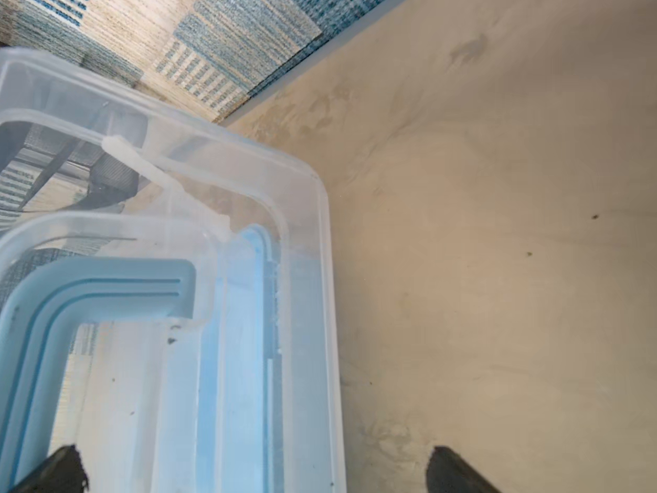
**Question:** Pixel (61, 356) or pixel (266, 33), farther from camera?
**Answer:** pixel (266, 33)

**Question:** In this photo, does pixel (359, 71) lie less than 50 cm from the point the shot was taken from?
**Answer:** yes

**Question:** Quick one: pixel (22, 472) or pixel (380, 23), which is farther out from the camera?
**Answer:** pixel (380, 23)

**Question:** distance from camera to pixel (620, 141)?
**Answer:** approximately 18.7 cm

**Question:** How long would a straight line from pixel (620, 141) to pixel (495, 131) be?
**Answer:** approximately 5.3 cm

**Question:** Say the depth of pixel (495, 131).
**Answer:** approximately 22.5 cm

